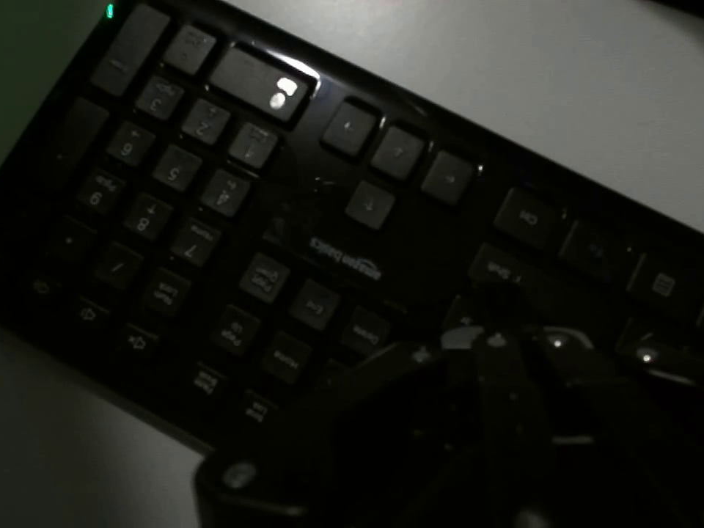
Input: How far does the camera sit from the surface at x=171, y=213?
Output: 18.7cm
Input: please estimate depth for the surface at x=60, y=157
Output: 19.5cm
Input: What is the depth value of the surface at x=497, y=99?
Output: 19.1cm
